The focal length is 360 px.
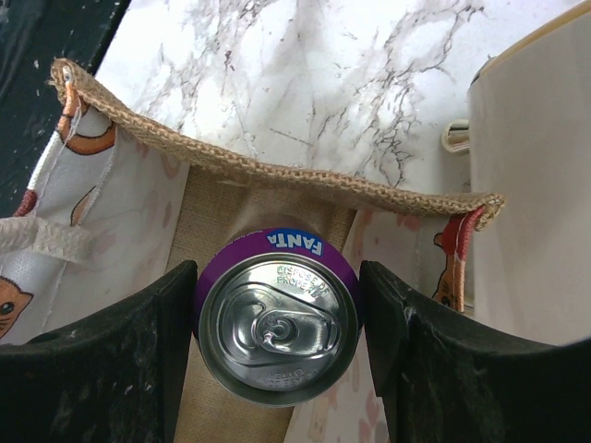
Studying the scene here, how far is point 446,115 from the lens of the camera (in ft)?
0.860

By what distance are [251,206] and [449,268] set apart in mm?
153

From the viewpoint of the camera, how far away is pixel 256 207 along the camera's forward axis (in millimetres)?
241

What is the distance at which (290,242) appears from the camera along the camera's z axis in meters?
0.123

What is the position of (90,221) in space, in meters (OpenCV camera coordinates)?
(-0.073, -0.001, 0.127)

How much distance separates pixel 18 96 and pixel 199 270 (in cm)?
16.9

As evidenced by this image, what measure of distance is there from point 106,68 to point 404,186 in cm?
22.3

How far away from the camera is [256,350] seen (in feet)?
0.395

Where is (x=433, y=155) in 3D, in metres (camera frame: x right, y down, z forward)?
(0.099, -0.049, 0.263)

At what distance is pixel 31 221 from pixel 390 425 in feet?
0.385

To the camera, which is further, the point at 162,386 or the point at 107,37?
the point at 107,37

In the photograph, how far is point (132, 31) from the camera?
244 mm

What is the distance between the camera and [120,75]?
24.5cm

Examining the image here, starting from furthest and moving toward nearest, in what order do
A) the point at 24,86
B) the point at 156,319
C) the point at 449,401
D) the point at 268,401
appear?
the point at 24,86, the point at 268,401, the point at 156,319, the point at 449,401

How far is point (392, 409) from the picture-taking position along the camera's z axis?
10.1cm

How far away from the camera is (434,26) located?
258 millimetres

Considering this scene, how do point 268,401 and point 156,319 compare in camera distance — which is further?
point 268,401

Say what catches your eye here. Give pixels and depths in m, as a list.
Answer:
- beverage [278, 318]: 0.120 m
